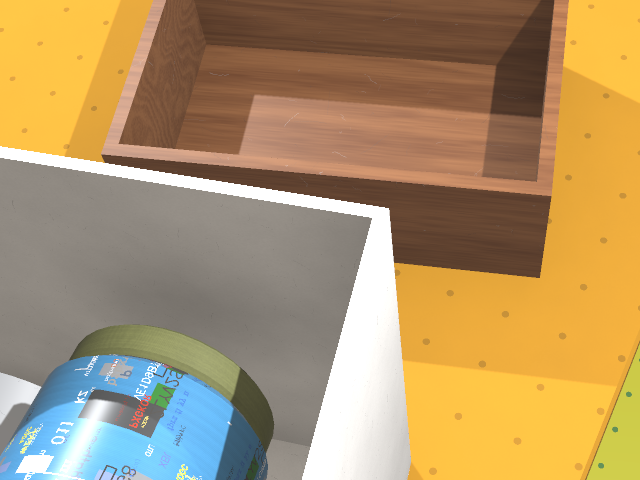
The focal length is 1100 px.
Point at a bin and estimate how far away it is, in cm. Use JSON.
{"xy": [363, 112], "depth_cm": 62.2}
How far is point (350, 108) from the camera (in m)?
0.625
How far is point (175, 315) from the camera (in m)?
0.429
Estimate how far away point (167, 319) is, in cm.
43.4
